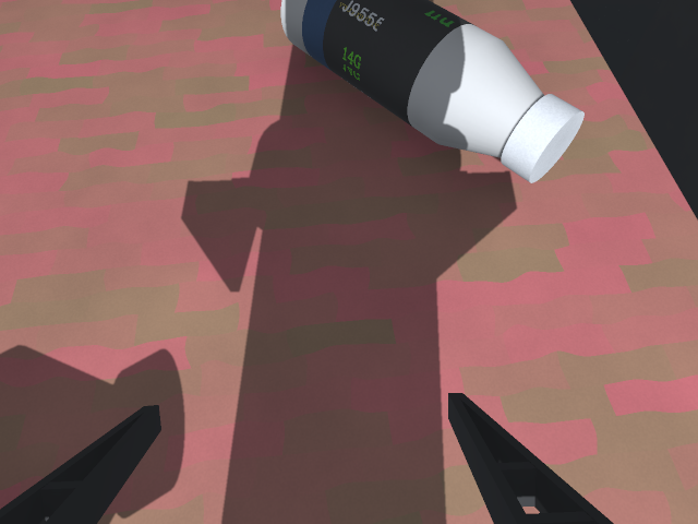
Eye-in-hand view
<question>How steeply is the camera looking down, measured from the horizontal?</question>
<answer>~59°</answer>
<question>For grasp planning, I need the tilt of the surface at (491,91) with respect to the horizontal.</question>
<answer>~35°</answer>
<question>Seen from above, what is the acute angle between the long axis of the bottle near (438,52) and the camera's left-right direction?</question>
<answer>~47°</answer>
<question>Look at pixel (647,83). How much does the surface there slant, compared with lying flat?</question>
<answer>~90°</answer>
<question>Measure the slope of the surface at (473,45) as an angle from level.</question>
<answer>~4°</answer>
